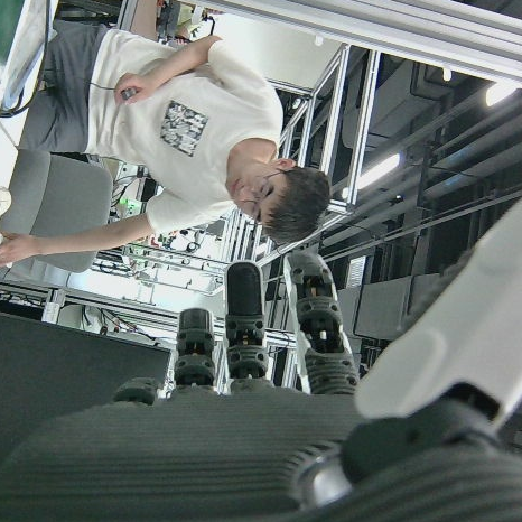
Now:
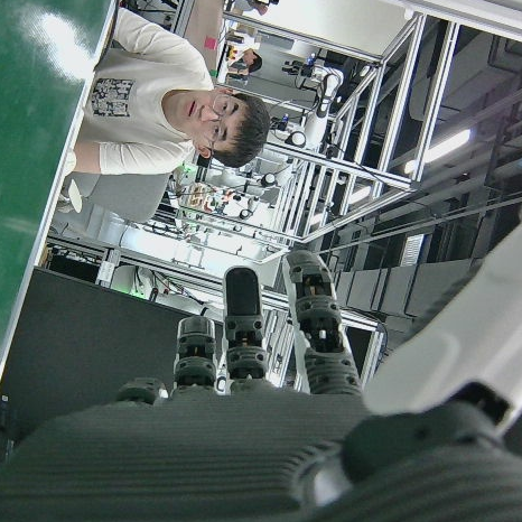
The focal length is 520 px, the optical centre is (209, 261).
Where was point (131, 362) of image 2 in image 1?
[72, 397]
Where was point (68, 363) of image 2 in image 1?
[6, 404]
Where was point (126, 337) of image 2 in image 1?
[65, 372]
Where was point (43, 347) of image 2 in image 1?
out of view
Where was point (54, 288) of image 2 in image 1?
out of view
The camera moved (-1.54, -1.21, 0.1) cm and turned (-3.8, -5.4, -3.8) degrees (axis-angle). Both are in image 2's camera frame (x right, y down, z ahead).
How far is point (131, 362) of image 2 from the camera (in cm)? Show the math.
In image 1: (72, 397)
Lens distortion: small
With the camera's turn undone = (72, 397) rotated by (3.8, 5.4, 3.8) degrees = (118, 351)
Shift in x = 118 − 131 = -13 px
Pixels from centre = 118 − 209 = -91 px
Depth = (focal length × move right − pixels from centre × move ahead) ÷ shift = (520 × (-1.54) − (-91) × 0.1) ÷ (-13) = (-800.8 − (-9.1)) ÷ (-13) = -791.7 ÷ (-13) = 60.9 cm
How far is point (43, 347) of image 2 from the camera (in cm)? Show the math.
In image 1: out of view, so can't triangulate
Estimated depth ≈ 62.6 cm
